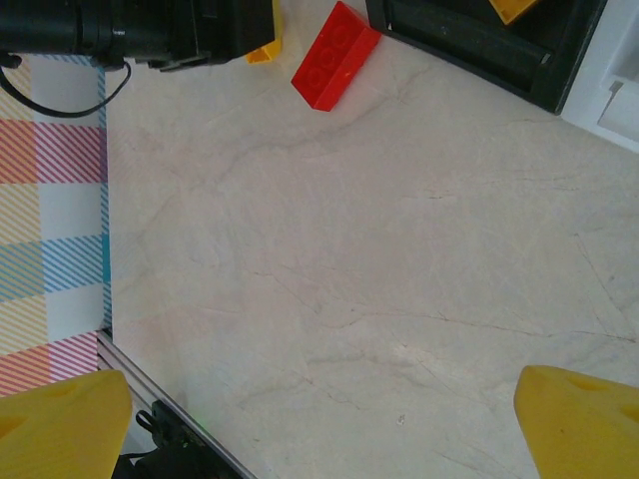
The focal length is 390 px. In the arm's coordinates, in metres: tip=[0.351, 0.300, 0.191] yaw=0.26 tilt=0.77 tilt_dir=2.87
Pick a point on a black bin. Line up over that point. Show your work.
Black bin: pixel (479, 40)
Going straight down, the gripper lands at: (514, 277)
Offset right in the picture ~ -0.008 m
Offset up in the picture ~ 0.121 m
Picture right, in the arm's axes = (cos(yaw), sin(yaw)) = (cos(0.26), sin(0.26)) = (0.966, 0.257)
Picture up, in the arm's axes = (-sin(yaw), cos(yaw)) = (-0.257, 0.966)
Move = offset right * picture right + offset up * picture up = -0.008 * (0.966, 0.257) + 0.121 * (-0.257, 0.966) = (-0.039, 0.115) m
Target = tip + move = (0.351, 0.300) + (-0.039, 0.115) = (0.312, 0.415) m
Length of the move = sqrt((-0.039)**2 + 0.115**2) = 0.121 m
Lined up to begin with (within 0.02 m)? 0.121 >= 0.02, so no
